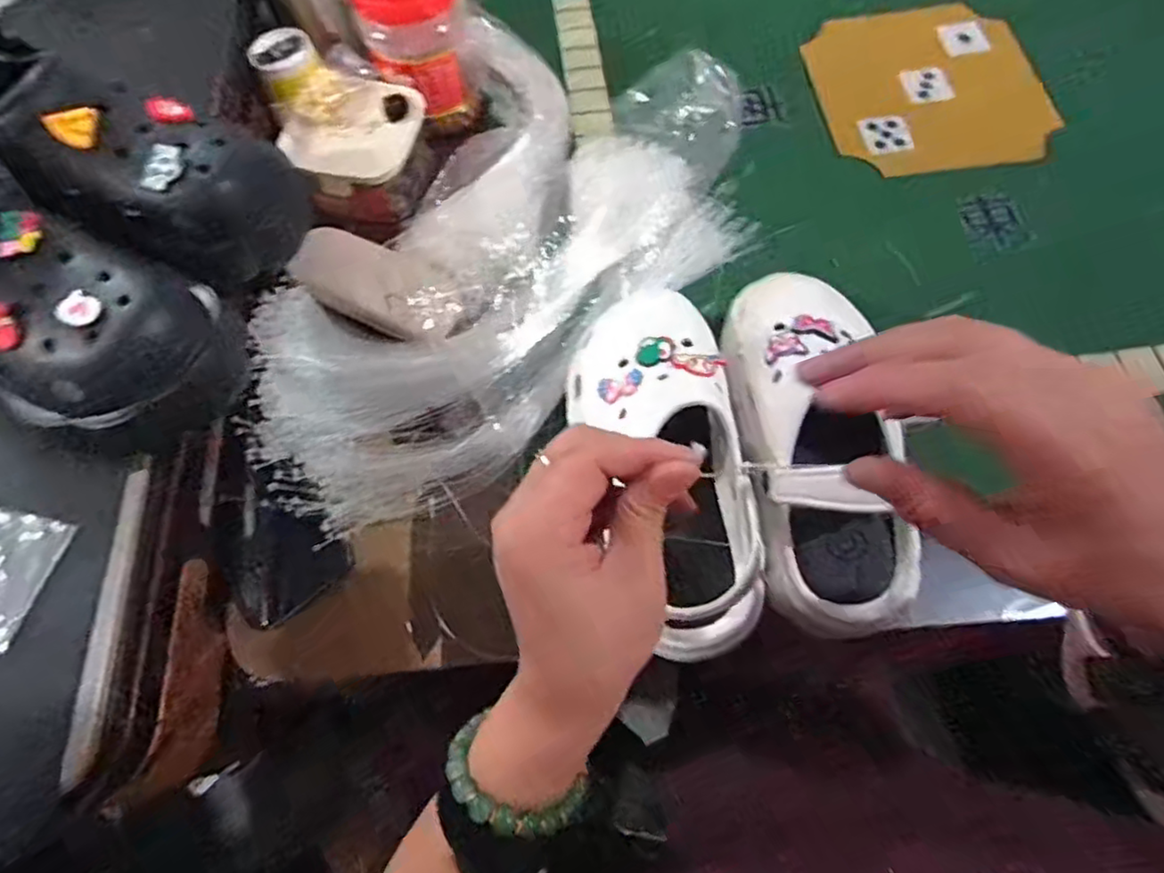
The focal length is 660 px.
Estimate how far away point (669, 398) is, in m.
0.387
